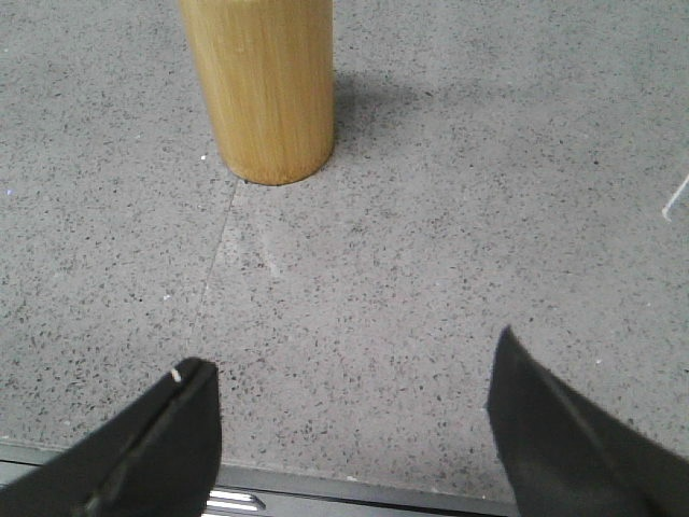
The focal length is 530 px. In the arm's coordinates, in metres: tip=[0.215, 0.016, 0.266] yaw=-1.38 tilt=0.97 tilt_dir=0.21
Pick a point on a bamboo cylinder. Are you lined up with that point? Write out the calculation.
Bamboo cylinder: at (262, 51)
Where the gripper would land if lowered straight down: (365, 511)
Offset right in the picture ≈ -0.044 m
Offset up in the picture ≈ 0.192 m
Picture right, in the arm's axes = (cos(yaw), sin(yaw)) = (cos(-1.38), sin(-1.38)) = (0.190, -0.982)
Picture up, in the arm's axes = (-sin(yaw), cos(yaw)) = (0.982, 0.190)
Move = offset right × picture right + offset up × picture up = -0.044 × (0.190, -0.982) + 0.192 × (0.982, 0.190) = (0.180, 0.080) m
Target = tip + move = (0.215, 0.016) + (0.180, 0.080) = (0.395, 0.096) m
Length of the move = √(0.180² + 0.080²) = 0.197 m
Lined up (within 0.02 m)? 0.197 ≥ 0.02, so no
